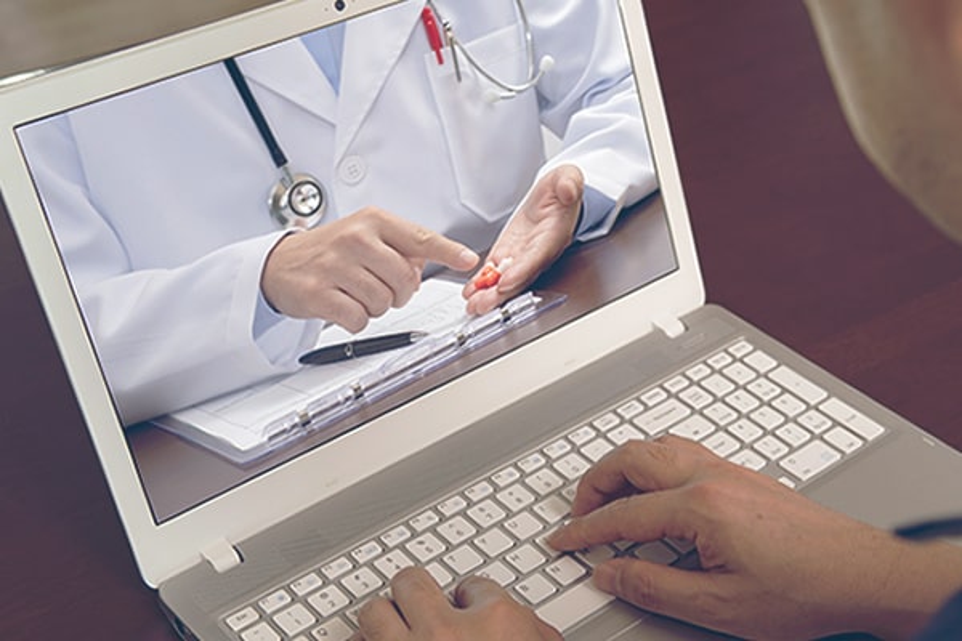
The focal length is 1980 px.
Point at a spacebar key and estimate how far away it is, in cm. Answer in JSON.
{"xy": [574, 606], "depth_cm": 107.7}
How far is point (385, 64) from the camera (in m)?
1.17
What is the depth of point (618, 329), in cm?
126.0
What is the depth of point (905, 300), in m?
1.30
